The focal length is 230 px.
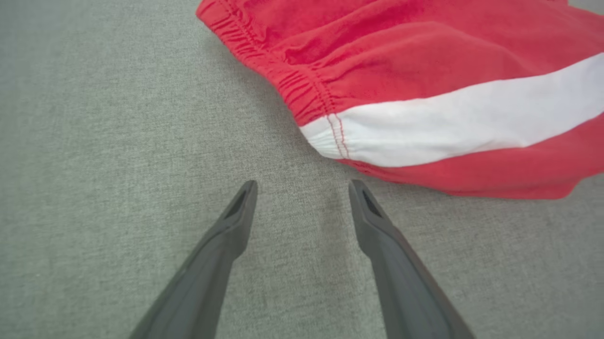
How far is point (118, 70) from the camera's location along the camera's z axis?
0.143 m

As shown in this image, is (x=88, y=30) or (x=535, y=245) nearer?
(x=535, y=245)

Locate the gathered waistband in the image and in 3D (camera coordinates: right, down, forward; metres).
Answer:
[292, 84], at (-0.004, -0.035, 0.101)

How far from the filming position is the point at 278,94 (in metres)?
0.140

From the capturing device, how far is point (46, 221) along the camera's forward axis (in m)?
0.104

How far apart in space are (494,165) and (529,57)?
90 millimetres

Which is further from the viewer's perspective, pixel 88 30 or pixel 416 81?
pixel 88 30

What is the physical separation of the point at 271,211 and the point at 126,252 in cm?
6.8

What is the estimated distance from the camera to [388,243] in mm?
70

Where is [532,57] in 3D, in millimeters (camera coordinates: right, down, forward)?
(141, -65, 132)

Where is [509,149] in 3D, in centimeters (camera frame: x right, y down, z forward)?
(9.5, -0.7, 10.1)

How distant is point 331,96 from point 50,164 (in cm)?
15.0

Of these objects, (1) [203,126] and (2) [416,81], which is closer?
(2) [416,81]

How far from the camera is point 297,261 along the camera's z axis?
0.107m

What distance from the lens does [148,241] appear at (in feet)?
0.343

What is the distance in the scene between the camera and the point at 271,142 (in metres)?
0.127

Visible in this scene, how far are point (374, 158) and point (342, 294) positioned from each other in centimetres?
6.3

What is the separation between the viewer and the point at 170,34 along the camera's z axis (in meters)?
0.160
